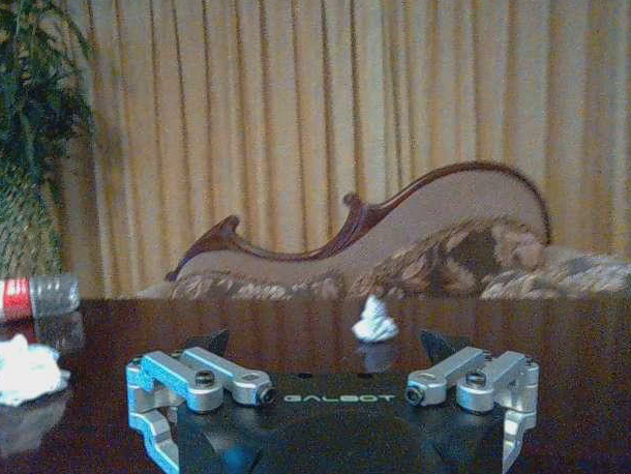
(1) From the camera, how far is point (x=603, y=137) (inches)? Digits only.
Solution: 83.2
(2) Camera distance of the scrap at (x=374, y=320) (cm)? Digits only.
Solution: 44.1
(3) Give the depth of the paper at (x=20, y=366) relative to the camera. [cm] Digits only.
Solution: 34.2
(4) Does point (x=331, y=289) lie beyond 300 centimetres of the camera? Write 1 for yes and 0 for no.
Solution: 0
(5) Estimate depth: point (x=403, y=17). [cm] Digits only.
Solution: 218.8
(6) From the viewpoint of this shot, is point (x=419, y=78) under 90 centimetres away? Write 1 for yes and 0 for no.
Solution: 0
